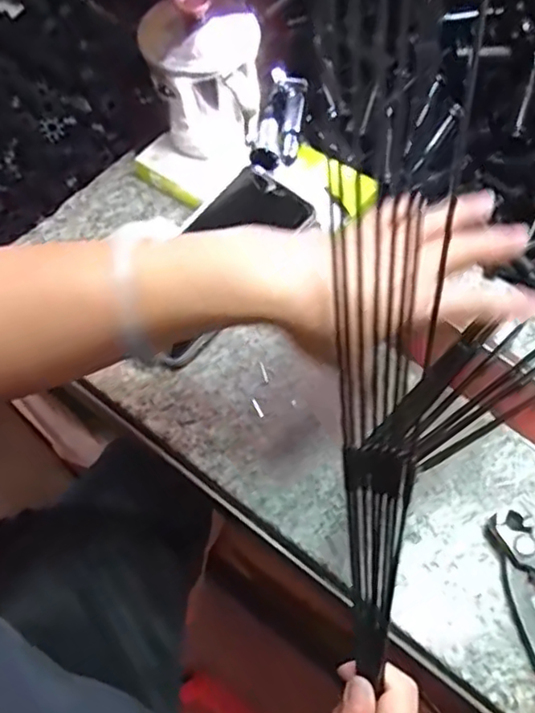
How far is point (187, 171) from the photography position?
0.546 m

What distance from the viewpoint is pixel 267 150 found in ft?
1.644

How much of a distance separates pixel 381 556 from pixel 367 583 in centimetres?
1.8

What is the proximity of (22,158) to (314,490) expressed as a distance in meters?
0.395

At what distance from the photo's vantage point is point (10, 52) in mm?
582

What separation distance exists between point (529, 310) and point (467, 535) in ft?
0.469

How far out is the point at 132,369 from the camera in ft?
1.499

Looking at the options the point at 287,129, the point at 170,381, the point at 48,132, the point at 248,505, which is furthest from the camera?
the point at 48,132

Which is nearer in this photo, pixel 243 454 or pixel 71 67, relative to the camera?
pixel 243 454

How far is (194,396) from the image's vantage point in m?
0.443

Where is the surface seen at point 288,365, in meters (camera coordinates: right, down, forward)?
(0.016, 0.008, 0.449)

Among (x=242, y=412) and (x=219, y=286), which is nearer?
(x=219, y=286)

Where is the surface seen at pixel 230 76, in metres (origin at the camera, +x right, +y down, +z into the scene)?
(-0.025, -0.196, 0.477)

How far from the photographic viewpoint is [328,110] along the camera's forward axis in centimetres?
52.7

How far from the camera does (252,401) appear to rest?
0.436 metres

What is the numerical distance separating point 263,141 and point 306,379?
0.192 m

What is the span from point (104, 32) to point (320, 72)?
21.3 centimetres

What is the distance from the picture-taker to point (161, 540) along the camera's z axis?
0.544m

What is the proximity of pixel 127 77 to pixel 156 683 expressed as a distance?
1.775 feet

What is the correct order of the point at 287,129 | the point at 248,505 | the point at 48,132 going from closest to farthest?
1. the point at 248,505
2. the point at 287,129
3. the point at 48,132

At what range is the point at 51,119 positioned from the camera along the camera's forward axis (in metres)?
0.575

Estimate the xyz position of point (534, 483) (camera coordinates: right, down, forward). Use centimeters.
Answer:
(17.6, 8.4, 39.3)

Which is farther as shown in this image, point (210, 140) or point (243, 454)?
point (210, 140)
